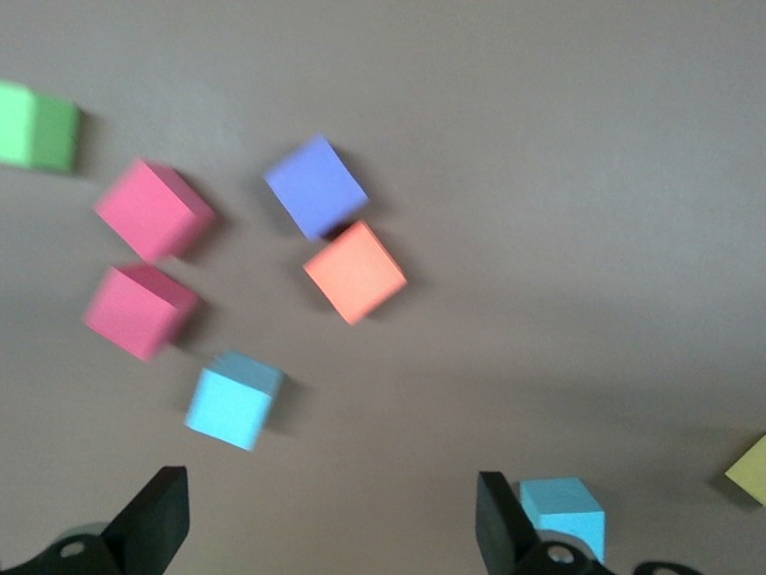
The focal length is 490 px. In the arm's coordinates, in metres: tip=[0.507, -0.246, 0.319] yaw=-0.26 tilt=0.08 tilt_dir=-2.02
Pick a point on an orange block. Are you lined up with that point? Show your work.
Orange block: pixel (355, 273)
Where the gripper would land: (358, 318)
Error right in the image ~ 0.000 m
Error up in the image ~ 0.050 m
Image right, in the arm's axes = (cos(yaw), sin(yaw)) = (cos(-0.26), sin(-0.26)) = (0.966, -0.257)
Image up, in the arm's axes = (-sin(yaw), cos(yaw)) = (0.257, 0.966)
Move = error right * image right + error up * image up = 0.000 * (0.966, -0.257) + 0.050 * (0.257, 0.966) = (0.013, 0.048) m
New position = tip + move = (0.507, -0.246) + (0.013, 0.048) = (0.520, -0.198) m
Length of the move = sqrt(0.013**2 + 0.048**2) = 0.050 m
Lined up (within 0.02 m)? 0.050 >= 0.02, so no
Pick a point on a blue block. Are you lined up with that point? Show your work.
Blue block: pixel (313, 184)
Where the gripper would land: (358, 318)
Error right in the image ~ -0.032 m
Error up in the image ~ 0.123 m
Image right, in the arm's axes = (cos(yaw), sin(yaw)) = (cos(-0.26), sin(-0.26)) = (0.966, -0.257)
Image up, in the arm's axes = (-sin(yaw), cos(yaw)) = (0.257, 0.966)
Move = error right * image right + error up * image up = -0.032 * (0.966, -0.257) + 0.123 * (0.257, 0.966) = (0.001, 0.127) m
New position = tip + move = (0.507, -0.246) + (0.001, 0.127) = (0.508, -0.119) m
Length of the move = sqrt(0.001**2 + 0.127**2) = 0.127 m
Lined up (within 0.02 m)? 0.127 >= 0.02, so no
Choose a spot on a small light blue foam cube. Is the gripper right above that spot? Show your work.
Small light blue foam cube: pixel (558, 504)
Where the gripper would land: (358, 318)
Error right in the image ~ 0.188 m
Error up in the image ~ -0.179 m
Image right, in the arm's axes = (cos(yaw), sin(yaw)) = (cos(-0.26), sin(-0.26)) = (0.966, -0.257)
Image up, in the arm's axes = (-sin(yaw), cos(yaw)) = (0.257, 0.966)
Move = error right * image right + error up * image up = 0.188 * (0.966, -0.257) + (-0.179) * (0.257, 0.966) = (0.136, -0.221) m
New position = tip + move = (0.507, -0.246) + (0.136, -0.221) = (0.643, -0.467) m
Length of the move = sqrt(0.136**2 + (-0.221)**2) = 0.259 m
Lined up (within 0.02 m)? 0.259 >= 0.02, so no
